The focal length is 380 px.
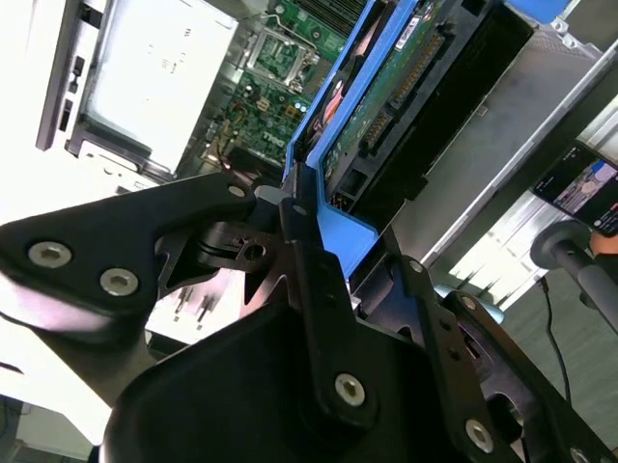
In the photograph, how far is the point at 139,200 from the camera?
0.087 metres

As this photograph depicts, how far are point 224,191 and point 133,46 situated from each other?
226 mm

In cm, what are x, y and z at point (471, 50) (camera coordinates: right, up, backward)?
(4.7, 5.2, -10.9)

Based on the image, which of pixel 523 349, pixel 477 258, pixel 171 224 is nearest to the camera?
pixel 171 224

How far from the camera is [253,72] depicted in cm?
40.8

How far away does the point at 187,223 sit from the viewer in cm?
9.0

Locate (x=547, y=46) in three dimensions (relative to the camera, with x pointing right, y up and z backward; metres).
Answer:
(0.212, 0.161, -0.334)

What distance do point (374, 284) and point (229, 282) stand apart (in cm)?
47.0

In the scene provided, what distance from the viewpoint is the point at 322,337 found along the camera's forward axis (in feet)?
0.236

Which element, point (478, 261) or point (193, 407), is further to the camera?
point (478, 261)

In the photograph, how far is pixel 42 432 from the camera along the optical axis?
6.592 ft

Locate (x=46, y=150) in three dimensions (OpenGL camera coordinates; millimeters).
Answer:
(-206, 62, -298)

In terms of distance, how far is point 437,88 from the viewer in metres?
0.115

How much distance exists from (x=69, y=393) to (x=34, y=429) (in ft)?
8.540

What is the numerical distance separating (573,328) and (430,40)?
2195mm

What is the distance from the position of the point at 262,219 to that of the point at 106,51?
24.0 centimetres

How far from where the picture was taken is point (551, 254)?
0.544 meters

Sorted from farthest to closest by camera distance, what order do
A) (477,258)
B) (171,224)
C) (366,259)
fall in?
(477,258) > (366,259) > (171,224)

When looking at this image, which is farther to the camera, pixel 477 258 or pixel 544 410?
pixel 477 258

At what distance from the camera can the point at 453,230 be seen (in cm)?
33.8

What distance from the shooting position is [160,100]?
0.948 ft

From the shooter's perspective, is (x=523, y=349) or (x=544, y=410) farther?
(x=523, y=349)

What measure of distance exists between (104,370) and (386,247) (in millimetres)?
94
